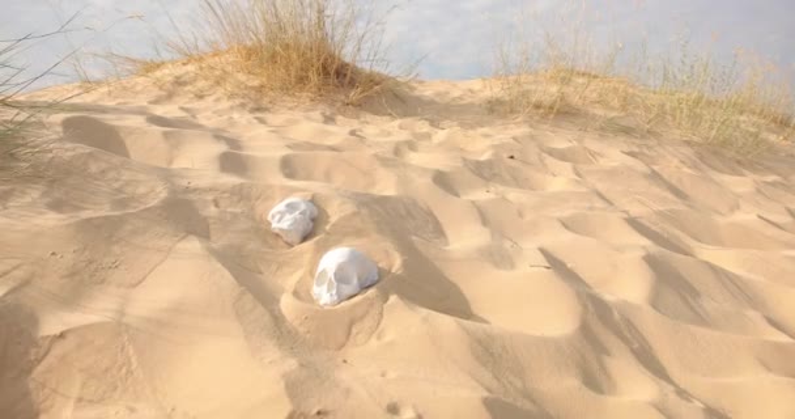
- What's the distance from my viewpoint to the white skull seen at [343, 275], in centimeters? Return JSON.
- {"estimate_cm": 207.2}
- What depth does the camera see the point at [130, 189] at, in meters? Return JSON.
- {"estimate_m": 2.366}
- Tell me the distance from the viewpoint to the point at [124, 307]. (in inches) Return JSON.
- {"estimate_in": 75.1}
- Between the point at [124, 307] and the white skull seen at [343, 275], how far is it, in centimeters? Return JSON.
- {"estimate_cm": 53.8}
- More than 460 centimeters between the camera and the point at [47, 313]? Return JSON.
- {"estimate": false}
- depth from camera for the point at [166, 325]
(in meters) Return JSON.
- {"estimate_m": 1.875}
